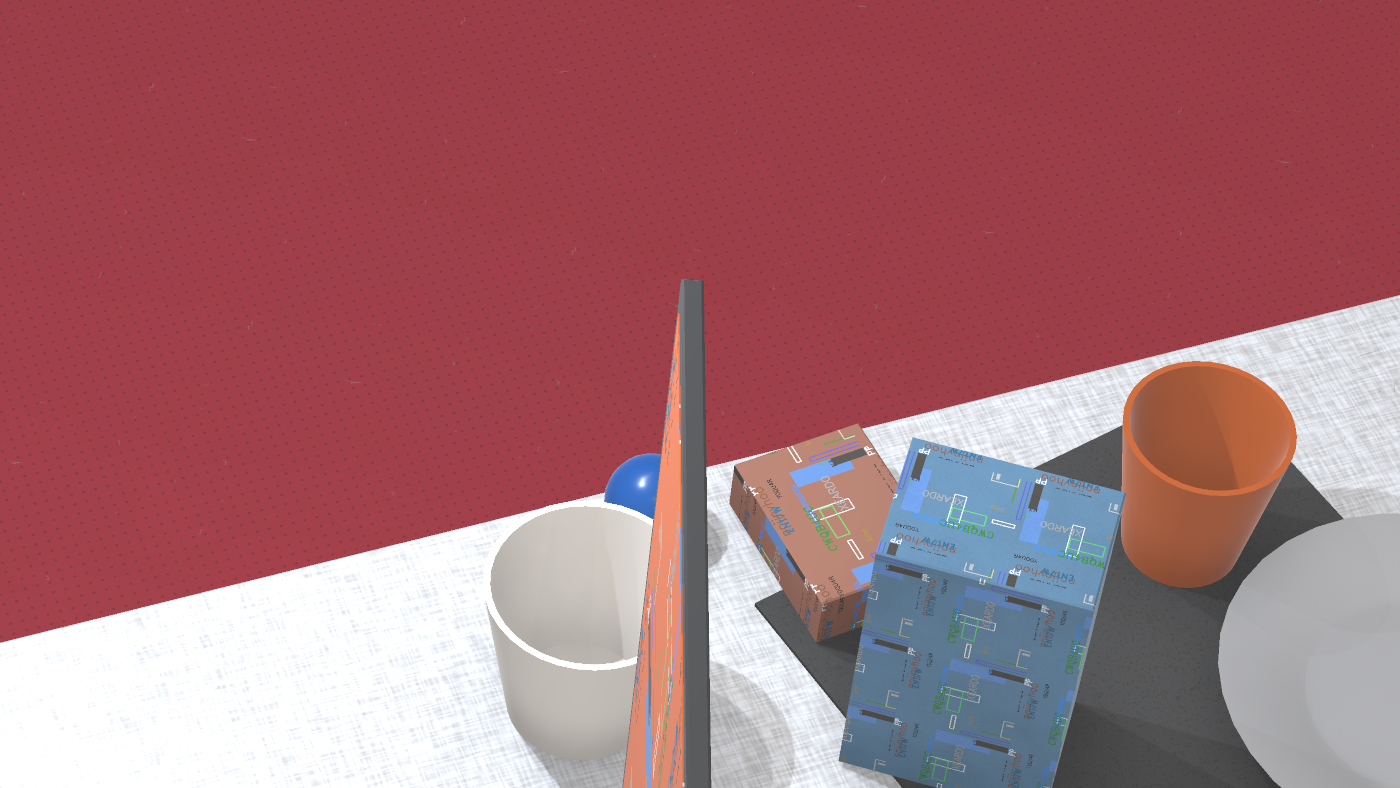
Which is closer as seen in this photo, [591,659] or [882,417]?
[591,659]

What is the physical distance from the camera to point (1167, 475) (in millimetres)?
2008

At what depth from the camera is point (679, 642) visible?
1.46m

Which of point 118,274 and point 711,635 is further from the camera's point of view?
point 118,274

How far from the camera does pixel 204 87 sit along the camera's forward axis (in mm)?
3219

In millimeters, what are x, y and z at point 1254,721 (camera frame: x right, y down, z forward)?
(242, 143, 1923)

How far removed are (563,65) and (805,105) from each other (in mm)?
181

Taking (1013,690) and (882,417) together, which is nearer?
(1013,690)

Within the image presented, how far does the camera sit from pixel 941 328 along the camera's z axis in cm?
312.5

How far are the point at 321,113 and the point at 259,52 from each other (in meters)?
0.08

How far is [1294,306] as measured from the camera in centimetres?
316.6

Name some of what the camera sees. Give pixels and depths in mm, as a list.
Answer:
- box [978, 621]: 1813 mm

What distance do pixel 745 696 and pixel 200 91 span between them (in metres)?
1.39

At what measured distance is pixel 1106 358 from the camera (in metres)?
3.12

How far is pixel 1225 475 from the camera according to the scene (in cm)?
200.1

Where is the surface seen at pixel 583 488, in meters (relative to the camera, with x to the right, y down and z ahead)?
(-0.079, 0.064, 3.005)

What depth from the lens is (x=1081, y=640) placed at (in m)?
1.80

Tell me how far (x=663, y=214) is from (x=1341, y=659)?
1.27 meters
